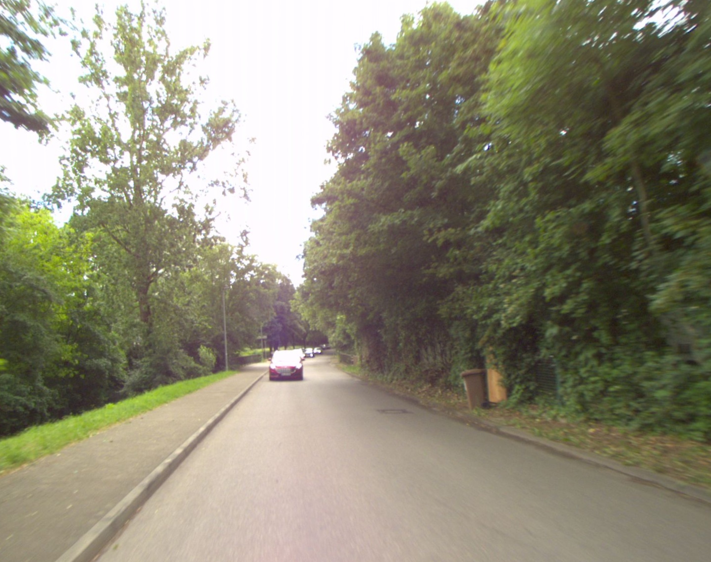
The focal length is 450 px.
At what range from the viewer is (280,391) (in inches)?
709

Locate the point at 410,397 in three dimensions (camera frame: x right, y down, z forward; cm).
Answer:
(163, 372, 1444)

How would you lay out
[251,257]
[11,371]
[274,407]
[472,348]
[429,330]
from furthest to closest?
[251,257]
[11,371]
[429,330]
[274,407]
[472,348]

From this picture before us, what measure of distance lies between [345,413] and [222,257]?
2748 cm

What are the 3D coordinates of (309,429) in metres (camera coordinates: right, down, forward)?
(-0.99, 3.12, 9.16)

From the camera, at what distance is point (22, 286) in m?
25.0

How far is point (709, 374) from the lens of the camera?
19.3 ft

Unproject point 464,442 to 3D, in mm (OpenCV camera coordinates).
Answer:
(1829, 2812, 7912)

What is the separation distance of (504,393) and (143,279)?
81.6 feet

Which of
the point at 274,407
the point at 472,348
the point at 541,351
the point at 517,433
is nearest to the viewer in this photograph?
the point at 517,433

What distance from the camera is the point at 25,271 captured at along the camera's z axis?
83.3 feet

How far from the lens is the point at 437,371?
14.7 meters

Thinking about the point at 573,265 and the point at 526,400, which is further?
the point at 526,400

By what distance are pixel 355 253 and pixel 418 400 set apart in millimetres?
4727

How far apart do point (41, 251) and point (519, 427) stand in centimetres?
3108

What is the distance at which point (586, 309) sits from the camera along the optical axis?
23.2ft

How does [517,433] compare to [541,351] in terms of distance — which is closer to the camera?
[517,433]

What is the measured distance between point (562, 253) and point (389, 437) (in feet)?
13.6

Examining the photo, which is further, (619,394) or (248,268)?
(248,268)

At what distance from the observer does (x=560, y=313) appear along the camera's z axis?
26.0ft

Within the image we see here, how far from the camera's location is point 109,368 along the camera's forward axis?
35.2m

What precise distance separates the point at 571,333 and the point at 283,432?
552 cm

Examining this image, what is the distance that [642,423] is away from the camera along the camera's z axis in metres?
6.81
